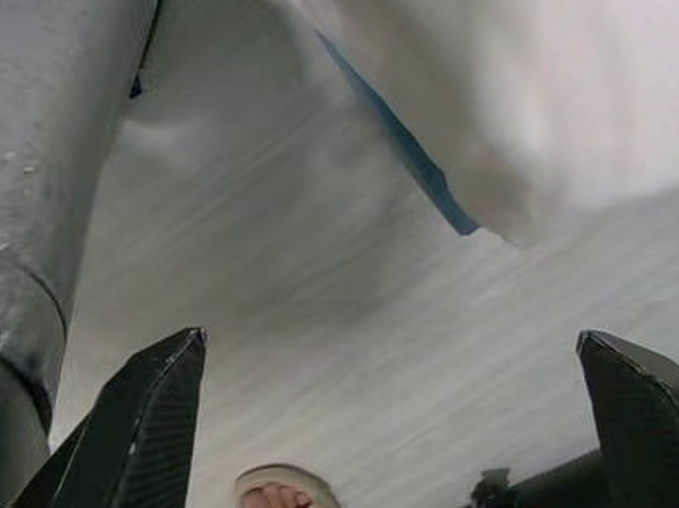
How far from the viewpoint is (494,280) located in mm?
632

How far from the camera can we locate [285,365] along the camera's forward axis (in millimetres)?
642

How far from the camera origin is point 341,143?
1.826ft

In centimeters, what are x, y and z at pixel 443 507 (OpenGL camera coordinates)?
(11.9, -29.1, -74.2)

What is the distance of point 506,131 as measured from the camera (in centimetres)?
16.7

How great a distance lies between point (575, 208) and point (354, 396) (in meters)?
0.518

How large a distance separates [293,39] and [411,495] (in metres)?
0.504

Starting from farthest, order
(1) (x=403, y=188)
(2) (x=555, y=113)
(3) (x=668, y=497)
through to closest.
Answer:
(1) (x=403, y=188) > (2) (x=555, y=113) > (3) (x=668, y=497)

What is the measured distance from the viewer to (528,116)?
0.524 feet

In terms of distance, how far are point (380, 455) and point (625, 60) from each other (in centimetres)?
62.1

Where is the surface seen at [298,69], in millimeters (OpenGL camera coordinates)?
(-33, 148, -527)

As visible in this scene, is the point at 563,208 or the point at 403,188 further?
the point at 403,188

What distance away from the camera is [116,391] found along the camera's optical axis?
83 mm

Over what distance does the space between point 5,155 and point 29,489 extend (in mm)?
58

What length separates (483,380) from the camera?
0.678m

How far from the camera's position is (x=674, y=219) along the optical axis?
2.023ft

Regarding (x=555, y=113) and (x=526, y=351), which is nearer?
(x=555, y=113)

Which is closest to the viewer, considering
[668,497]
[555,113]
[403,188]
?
[668,497]

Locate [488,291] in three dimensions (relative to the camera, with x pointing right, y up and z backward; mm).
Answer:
(145, -37, -636)

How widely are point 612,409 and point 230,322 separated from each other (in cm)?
53.6

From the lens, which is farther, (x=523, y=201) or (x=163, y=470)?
(x=523, y=201)

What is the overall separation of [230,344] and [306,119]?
22.8 cm

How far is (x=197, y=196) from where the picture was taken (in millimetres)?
562
